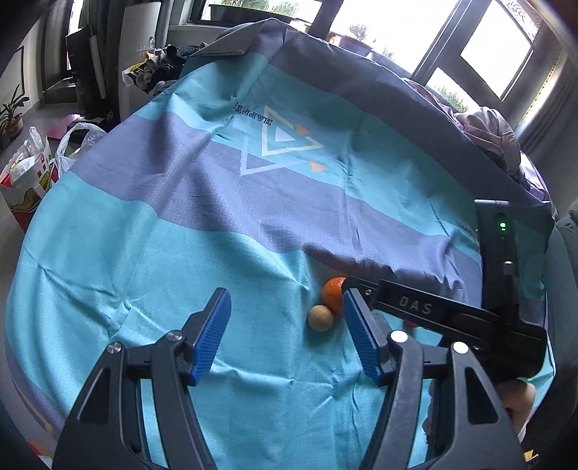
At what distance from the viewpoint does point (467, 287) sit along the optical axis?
0.34m

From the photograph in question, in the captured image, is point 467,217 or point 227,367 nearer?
point 227,367

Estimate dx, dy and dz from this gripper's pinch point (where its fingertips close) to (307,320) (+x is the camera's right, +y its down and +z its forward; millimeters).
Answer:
(18, 46, 73)

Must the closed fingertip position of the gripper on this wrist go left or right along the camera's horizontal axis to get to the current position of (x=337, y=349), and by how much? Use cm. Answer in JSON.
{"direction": "right", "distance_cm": 5.0}

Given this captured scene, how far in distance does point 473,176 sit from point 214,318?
0.72m

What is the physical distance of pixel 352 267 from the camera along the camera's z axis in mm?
239

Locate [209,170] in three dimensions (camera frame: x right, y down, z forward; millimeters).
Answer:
(-106, -87, 269)

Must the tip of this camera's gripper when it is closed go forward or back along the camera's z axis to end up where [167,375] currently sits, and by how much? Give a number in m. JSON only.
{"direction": "back", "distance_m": 0.078}

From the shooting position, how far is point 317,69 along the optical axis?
38.9 centimetres

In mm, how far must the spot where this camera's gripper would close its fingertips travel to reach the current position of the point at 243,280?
79

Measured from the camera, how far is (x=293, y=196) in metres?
0.30

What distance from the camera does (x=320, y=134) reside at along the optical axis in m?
0.41

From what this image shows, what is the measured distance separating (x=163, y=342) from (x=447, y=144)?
0.67 m

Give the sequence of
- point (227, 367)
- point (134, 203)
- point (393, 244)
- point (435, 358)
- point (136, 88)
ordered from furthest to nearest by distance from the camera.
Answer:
point (136, 88) > point (393, 244) > point (134, 203) > point (227, 367) > point (435, 358)

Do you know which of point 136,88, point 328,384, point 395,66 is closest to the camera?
point 328,384

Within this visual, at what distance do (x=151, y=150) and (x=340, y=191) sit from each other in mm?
288

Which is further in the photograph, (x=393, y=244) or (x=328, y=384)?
(x=393, y=244)

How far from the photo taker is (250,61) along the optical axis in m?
0.35

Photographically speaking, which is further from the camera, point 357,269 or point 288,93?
point 288,93

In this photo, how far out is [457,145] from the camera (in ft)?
1.47

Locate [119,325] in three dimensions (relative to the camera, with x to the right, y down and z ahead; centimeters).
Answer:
(-14.9, 7.7, 13.9)

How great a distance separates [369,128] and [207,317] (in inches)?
19.05

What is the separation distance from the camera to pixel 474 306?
12.35 inches

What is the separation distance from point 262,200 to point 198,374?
238mm

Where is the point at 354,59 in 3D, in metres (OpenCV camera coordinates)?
(0.152, -0.415, 0.381)

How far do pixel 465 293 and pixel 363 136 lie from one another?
0.37m

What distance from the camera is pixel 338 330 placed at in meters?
0.22
